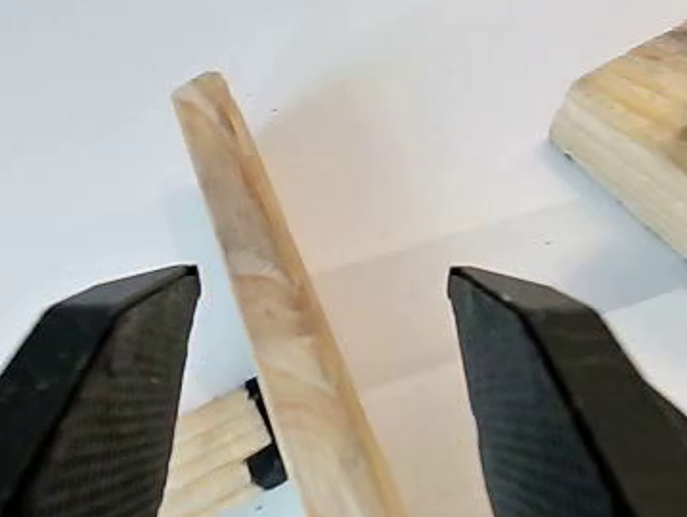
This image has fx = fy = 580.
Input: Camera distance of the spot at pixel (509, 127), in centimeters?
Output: 21.1 centimeters
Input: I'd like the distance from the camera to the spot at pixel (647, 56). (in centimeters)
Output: 19.0 centimeters
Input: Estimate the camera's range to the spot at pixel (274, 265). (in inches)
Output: 5.2 inches
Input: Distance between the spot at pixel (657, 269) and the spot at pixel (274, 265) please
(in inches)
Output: 4.7 inches
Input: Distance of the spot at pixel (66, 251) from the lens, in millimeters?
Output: 196 millimeters
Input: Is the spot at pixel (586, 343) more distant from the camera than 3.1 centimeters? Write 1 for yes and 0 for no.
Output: 1
